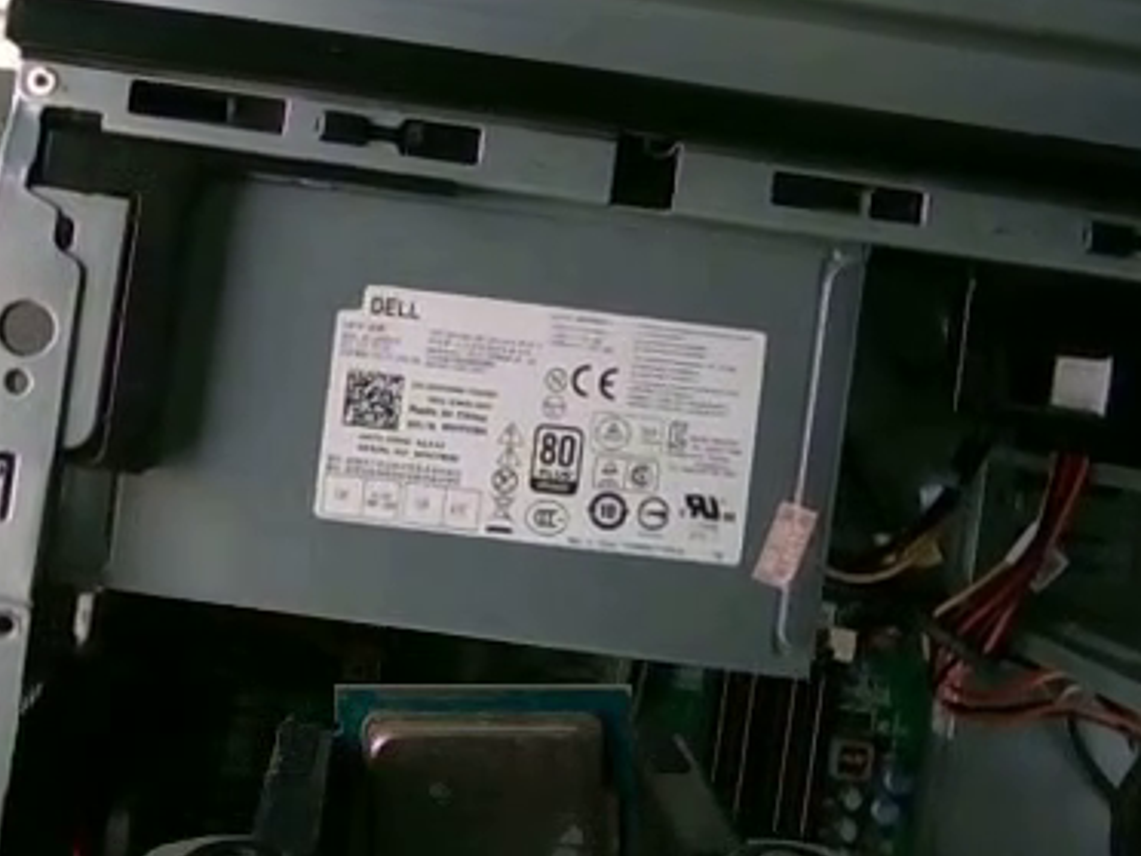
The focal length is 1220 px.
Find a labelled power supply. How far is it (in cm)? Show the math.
Pixel: (467, 446)
Edge pixels: (177, 376), (831, 460)
Size in the image = √((831 − 177)² + (460 − 376)²) = 659 px
Actual size ≈ 11.9 cm
Depth = focal length × actual size / size in the image = 1220 × 11.9 / 659 = 22.0 cm
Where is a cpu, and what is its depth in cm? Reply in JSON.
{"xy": [483, 839], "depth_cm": 15.0}
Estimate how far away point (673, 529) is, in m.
0.22
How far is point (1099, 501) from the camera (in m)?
0.37
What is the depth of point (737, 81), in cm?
38.1
